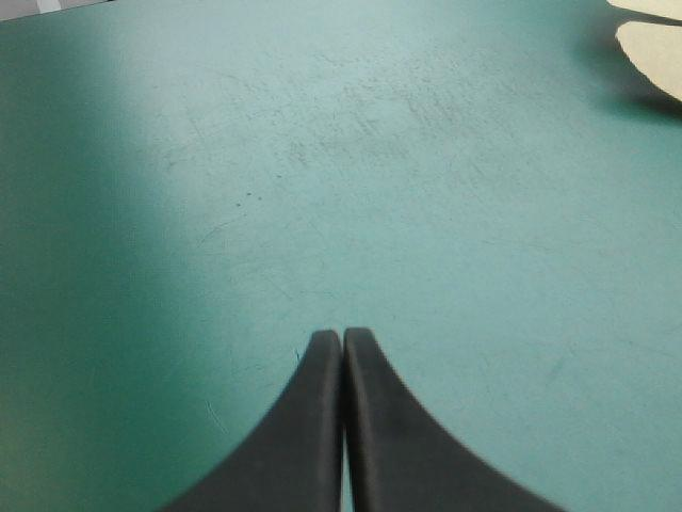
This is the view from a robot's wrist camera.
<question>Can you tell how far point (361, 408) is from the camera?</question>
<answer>About 8.4 centimetres.</answer>
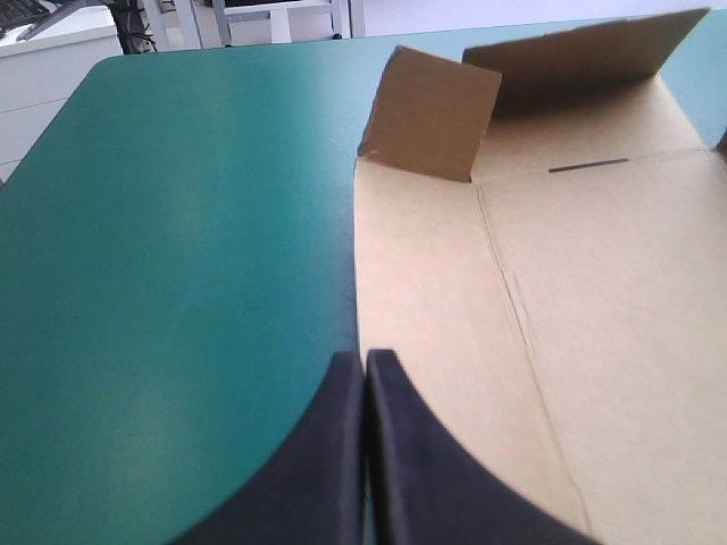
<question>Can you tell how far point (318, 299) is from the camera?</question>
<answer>About 37.6 centimetres.</answer>
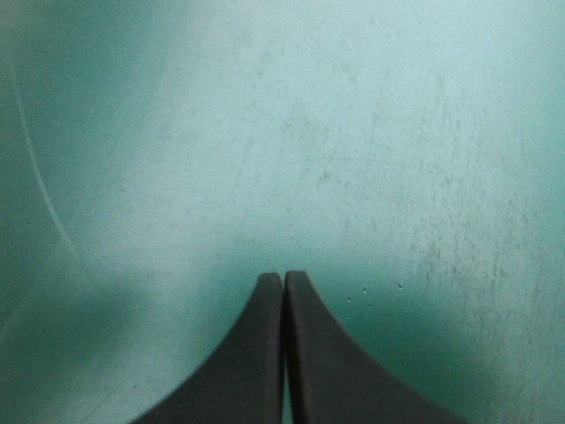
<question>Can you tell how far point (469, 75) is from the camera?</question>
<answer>About 39.7 centimetres.</answer>
